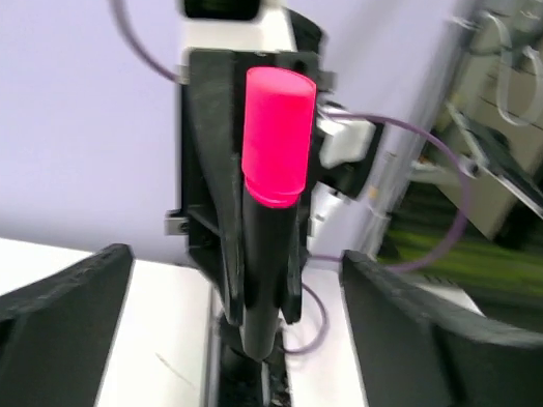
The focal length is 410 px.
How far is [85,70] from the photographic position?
669 millimetres

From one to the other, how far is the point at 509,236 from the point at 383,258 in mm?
1185

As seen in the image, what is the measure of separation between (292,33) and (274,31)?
0.180 feet

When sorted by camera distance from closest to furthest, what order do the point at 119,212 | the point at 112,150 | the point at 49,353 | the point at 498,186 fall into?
the point at 49,353
the point at 112,150
the point at 119,212
the point at 498,186

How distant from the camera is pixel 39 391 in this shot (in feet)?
0.283

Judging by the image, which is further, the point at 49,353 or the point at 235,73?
the point at 235,73

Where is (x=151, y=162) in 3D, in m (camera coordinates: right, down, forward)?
(-0.225, -0.078, 0.755)

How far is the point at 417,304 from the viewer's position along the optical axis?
0.093 metres

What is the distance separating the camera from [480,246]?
3.053 metres

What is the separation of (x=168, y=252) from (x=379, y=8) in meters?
0.597

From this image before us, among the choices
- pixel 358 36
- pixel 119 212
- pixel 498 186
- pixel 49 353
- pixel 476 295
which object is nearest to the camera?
pixel 49 353

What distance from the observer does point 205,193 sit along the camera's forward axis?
208mm

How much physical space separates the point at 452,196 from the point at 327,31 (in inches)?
132.81

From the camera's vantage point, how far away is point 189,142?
20.2cm

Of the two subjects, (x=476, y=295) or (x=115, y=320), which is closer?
(x=115, y=320)

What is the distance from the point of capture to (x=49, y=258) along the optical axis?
0.741 m

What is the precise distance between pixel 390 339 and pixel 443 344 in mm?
28

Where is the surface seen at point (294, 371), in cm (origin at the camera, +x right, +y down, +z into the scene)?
(3.8, 27.6, 66.4)

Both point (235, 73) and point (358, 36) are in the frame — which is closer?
point (235, 73)

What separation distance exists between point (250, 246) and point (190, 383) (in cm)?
53.3

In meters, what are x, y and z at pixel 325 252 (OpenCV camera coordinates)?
(0.116, 0.105, 0.884)

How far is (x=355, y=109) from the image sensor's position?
714mm

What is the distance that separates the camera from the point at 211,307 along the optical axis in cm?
74.3
